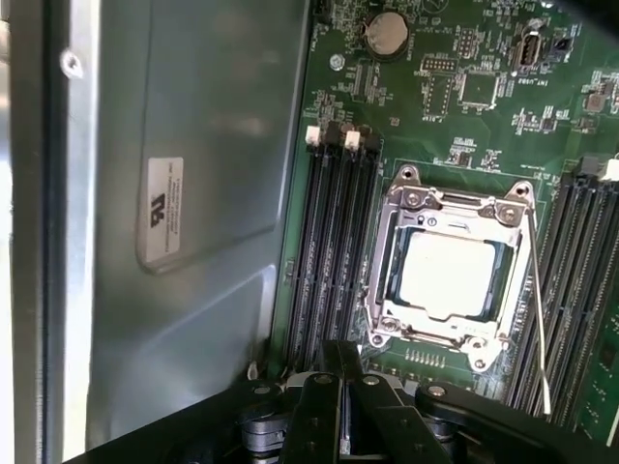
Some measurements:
Looking at this photo, what's the depth of the surface at 436,270?
A: 0.097 m
B: 0.195 m
Answer:
B
I need to know which of the surface at 206,203 and the surface at 568,344 is farther from the camera.
A: the surface at 206,203
B: the surface at 568,344
Answer:
B
What distance separates the surface at 568,344 from the surface at 436,270?
A: 0.075 m
B: 0.042 m
C: 0.024 m
D: 0.013 m
Answer:
A
